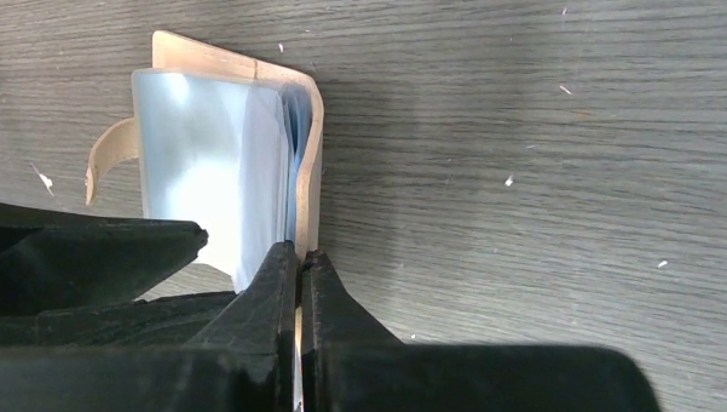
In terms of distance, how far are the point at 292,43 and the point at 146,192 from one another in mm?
90

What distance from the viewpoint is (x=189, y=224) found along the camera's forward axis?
0.640 ft

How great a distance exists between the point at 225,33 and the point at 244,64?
0.01 metres

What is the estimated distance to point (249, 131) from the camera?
19.3cm

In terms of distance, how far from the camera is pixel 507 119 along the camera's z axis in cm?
16.8

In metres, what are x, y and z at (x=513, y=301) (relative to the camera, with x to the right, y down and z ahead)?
(0.052, 0.033, 0.190)

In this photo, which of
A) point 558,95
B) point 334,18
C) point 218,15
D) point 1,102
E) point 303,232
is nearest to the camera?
point 303,232

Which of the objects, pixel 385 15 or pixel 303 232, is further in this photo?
pixel 385 15

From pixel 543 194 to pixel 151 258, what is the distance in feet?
0.45

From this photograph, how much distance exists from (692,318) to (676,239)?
0.03m

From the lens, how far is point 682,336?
16.9cm

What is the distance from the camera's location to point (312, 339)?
0.269ft

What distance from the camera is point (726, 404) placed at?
0.17 m

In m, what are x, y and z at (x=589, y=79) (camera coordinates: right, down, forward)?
(0.064, -0.036, 0.154)

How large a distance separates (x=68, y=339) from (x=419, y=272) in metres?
0.12

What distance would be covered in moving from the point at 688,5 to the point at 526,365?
138 mm

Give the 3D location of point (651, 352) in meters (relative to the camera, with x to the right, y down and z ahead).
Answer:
(0.091, 0.046, 0.175)

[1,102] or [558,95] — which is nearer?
[558,95]

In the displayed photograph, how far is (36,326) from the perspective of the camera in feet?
0.40

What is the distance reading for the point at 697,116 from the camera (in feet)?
0.48

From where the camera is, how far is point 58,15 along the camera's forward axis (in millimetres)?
241

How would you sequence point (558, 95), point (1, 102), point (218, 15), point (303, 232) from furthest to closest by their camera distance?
point (1, 102) > point (218, 15) > point (558, 95) > point (303, 232)
